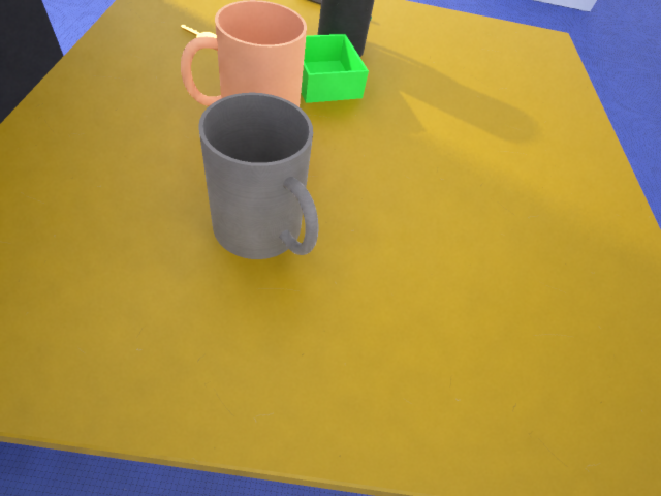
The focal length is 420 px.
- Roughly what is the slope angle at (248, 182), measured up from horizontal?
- roughly 90°
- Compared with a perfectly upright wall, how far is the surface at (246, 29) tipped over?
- roughly 0°
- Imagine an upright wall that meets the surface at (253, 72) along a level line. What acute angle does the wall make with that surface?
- roughly 0°
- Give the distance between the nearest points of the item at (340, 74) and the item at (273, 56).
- roughly 2.1 cm
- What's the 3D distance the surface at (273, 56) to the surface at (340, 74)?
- roughly 13.5 cm
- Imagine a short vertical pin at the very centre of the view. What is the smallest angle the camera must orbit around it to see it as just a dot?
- roughly 37°
